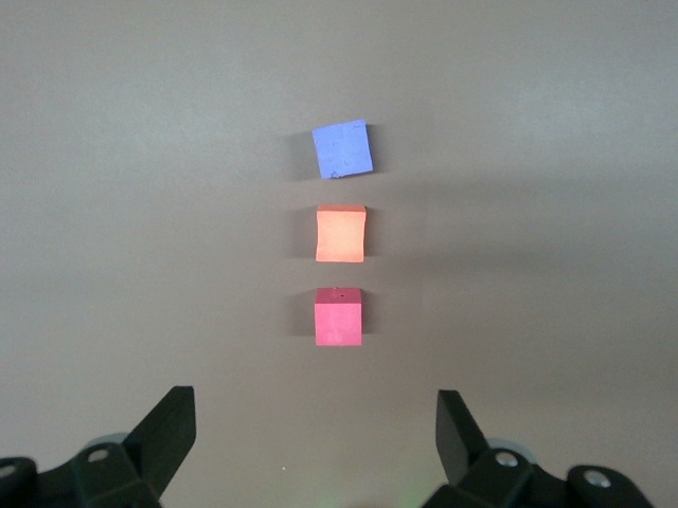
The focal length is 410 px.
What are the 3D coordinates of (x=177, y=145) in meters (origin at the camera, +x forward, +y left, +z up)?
(0.530, 0.214, 0.147)

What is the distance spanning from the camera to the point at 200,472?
2.151ft

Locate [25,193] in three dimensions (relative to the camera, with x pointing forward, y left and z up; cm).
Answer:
(54.4, 42.3, 8.8)

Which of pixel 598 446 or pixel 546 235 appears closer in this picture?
pixel 546 235

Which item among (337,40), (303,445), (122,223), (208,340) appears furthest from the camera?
(303,445)

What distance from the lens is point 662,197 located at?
54.9cm

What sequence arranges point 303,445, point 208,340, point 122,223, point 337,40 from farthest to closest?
point 303,445 → point 208,340 → point 122,223 → point 337,40

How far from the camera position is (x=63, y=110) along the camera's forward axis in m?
0.519

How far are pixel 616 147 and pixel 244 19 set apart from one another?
501 mm

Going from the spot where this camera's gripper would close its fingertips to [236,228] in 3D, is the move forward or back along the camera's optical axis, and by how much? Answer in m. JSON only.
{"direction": "forward", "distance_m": 0.394}

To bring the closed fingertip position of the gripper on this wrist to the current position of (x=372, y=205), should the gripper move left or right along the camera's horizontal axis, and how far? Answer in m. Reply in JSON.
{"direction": "right", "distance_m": 0.051}

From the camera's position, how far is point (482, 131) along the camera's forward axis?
20.79 inches

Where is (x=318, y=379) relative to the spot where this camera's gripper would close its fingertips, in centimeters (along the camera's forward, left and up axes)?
(45.1, 2.6, -11.9)

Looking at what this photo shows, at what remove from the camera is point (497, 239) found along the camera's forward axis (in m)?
0.563

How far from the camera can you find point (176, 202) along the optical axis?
549 mm

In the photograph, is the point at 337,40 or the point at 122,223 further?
the point at 122,223

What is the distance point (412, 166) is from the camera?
53.9 cm

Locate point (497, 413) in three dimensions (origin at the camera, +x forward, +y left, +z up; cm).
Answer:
(63.1, -23.9, -23.9)

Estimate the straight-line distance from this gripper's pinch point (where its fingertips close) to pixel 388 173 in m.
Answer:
0.421

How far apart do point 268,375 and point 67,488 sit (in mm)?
529

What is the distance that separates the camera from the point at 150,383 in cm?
61.5

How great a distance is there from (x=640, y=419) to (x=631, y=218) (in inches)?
12.72

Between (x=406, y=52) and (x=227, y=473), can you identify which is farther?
(x=227, y=473)

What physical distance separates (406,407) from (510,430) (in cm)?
17.0

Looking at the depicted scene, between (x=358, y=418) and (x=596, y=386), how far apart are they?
0.367 meters

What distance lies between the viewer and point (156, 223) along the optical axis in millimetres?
555

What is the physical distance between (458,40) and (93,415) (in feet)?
2.440
